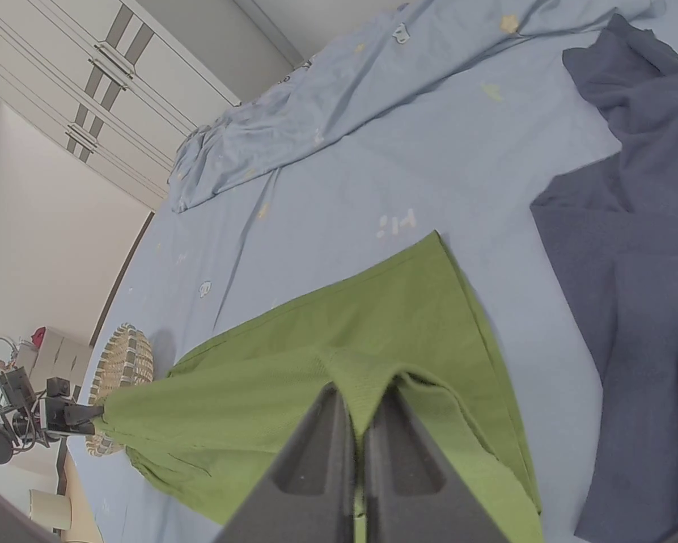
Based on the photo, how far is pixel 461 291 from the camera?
0.244m

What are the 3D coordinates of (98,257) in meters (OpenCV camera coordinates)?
(-2.660, -0.077, 2.730)

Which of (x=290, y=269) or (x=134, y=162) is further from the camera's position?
(x=134, y=162)

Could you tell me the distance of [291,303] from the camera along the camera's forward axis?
37.3 cm

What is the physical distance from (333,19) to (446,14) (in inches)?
43.49

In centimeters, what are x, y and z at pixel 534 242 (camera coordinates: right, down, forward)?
(17.1, -2.1, 22.6)

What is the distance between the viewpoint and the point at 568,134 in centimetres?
23.5

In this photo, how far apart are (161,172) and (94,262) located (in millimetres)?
1933

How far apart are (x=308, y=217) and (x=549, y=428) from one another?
39.1 cm

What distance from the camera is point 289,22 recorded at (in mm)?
1152

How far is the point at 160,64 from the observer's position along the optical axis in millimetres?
942

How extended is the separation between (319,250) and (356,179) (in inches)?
4.70

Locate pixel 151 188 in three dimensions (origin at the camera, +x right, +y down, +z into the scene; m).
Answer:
(-1.373, -0.562, 1.865)

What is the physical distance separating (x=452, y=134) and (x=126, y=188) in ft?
8.043

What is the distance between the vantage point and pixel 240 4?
1067 millimetres

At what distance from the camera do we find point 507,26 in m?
0.315

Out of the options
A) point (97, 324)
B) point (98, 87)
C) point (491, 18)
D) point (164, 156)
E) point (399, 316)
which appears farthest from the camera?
point (97, 324)

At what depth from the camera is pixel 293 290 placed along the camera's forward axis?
1.284 feet

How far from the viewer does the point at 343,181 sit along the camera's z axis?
17.03 inches

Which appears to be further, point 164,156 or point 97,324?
point 97,324

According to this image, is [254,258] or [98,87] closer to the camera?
[254,258]

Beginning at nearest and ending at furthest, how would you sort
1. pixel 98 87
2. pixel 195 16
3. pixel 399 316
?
pixel 399 316
pixel 195 16
pixel 98 87

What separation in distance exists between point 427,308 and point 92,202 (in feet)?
12.221
